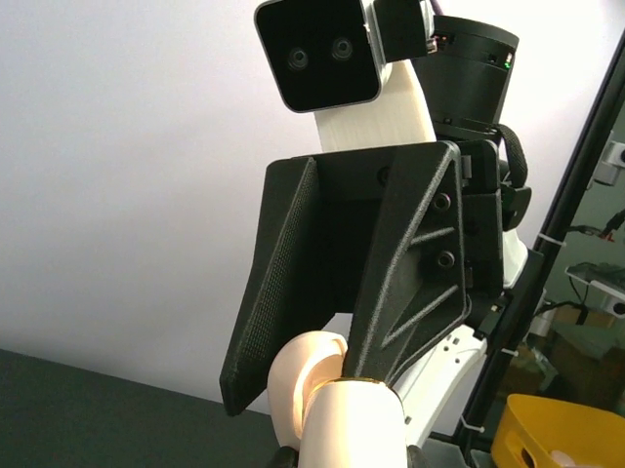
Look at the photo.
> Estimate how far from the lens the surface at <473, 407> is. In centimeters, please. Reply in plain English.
Looking through the camera, the surface at <473, 407> is about 74.3cm away.
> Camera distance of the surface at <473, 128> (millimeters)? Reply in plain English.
The surface at <473, 128> is at a depth of 228mm.
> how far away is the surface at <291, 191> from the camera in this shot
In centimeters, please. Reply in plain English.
The range from the camera to the surface at <291, 191> is 15.9cm.
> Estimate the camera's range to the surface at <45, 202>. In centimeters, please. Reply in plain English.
In camera coordinates, the surface at <45, 202> has a depth of 71.4cm.
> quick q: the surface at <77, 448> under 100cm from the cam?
Yes
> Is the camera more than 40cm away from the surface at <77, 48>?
Yes
